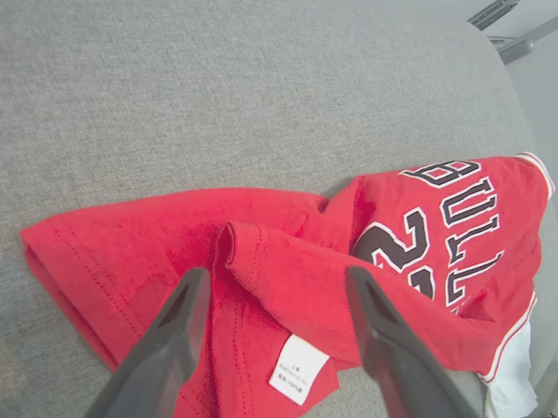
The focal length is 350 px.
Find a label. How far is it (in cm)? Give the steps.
Location: (298, 369)
Opposite edges: (283, 393), (310, 344)
Span in pixels = √((310 − 283)² + (393 − 344)²) = 56 px
True span ≈ 3.1 cm
Distance = focal length × true span / span in pixels = 350 × 3.1 / 56 = 19.4 cm
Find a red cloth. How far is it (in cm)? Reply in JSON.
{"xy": [130, 250], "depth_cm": 15.2}
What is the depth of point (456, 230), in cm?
25.2
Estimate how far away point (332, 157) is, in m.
0.27
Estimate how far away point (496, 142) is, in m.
0.45
